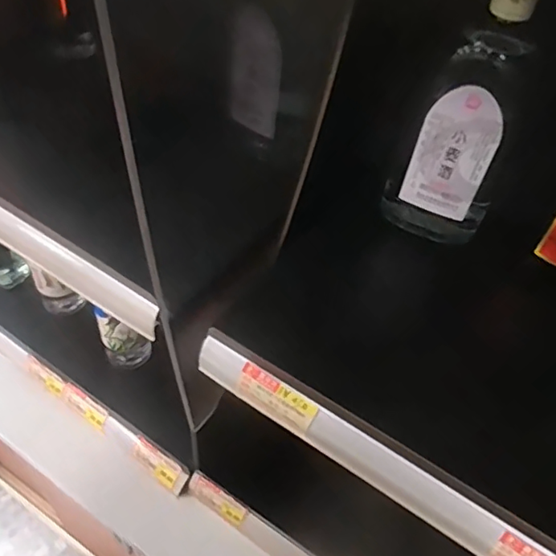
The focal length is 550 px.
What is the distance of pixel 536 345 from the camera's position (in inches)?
32.17

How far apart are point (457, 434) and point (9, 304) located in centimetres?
74.3

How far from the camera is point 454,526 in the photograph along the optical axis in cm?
35.9

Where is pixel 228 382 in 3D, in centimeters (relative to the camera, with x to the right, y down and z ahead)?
(-3.9, 8.3, 42.6)

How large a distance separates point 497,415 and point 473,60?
57.7 cm

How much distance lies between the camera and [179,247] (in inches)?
25.25

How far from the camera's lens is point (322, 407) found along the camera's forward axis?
38.8 cm

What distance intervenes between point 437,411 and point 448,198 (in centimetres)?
47.8

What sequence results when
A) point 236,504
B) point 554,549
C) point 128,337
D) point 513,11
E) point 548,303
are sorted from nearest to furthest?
point 554,549
point 513,11
point 236,504
point 128,337
point 548,303

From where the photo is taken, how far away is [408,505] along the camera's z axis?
375 millimetres

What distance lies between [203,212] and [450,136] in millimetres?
290

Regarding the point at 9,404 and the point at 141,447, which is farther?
the point at 9,404

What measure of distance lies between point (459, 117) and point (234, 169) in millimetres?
261

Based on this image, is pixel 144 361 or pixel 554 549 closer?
pixel 554 549

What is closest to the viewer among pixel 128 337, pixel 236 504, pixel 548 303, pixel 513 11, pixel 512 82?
pixel 513 11

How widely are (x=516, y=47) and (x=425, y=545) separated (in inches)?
22.80

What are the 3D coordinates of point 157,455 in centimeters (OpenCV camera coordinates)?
(-14.7, 21.8, 64.8)

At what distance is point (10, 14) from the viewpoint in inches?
24.82

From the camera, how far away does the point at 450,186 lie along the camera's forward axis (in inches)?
18.86

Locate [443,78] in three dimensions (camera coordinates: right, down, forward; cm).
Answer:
(12.8, -15.4, 44.4)

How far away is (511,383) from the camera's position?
0.828 meters

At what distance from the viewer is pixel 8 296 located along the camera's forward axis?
86.7cm

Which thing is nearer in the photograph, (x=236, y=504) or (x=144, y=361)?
(x=236, y=504)
